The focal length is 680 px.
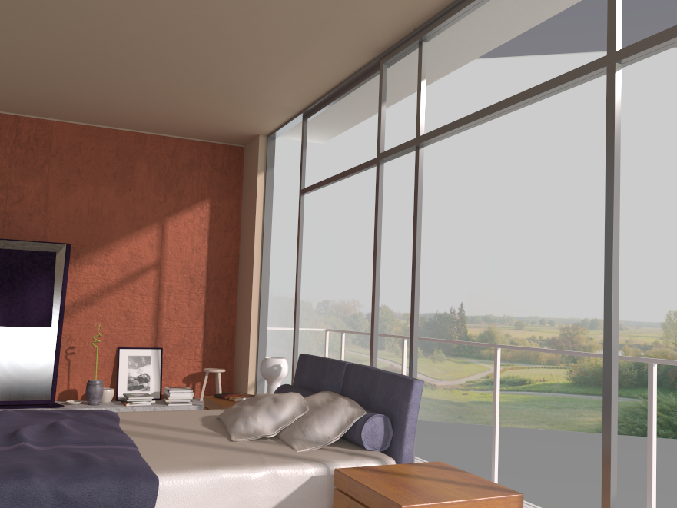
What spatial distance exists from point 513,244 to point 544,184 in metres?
2.25

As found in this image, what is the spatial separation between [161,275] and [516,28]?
4641 mm

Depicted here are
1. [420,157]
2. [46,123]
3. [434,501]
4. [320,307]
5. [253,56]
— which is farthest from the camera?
[320,307]

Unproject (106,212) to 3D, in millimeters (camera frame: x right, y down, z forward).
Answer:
(-2455, -437, 7297)

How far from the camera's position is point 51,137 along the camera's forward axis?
7.13 meters

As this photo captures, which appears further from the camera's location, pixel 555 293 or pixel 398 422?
pixel 555 293

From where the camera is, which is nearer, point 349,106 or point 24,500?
point 24,500

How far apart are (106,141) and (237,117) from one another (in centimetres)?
157

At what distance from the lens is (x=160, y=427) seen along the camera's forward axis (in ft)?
12.9

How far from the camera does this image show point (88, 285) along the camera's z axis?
718 centimetres

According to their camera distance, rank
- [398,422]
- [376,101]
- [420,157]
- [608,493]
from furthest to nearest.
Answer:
[376,101], [420,157], [398,422], [608,493]

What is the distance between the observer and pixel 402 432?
11.2 ft

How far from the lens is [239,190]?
25.9ft

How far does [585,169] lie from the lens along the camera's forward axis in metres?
22.7

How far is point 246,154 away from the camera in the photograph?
7865mm

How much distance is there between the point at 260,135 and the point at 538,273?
678 inches

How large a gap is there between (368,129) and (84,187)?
18.5 metres

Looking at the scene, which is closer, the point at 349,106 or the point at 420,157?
the point at 420,157

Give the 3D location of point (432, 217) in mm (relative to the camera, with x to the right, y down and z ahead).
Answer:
(3301, -1268, 23928)

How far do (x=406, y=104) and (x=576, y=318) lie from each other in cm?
952

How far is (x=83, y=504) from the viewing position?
2.68 metres

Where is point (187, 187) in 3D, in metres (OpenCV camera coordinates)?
(-1.68, -0.74, 7.65)

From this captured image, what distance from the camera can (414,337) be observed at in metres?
4.37
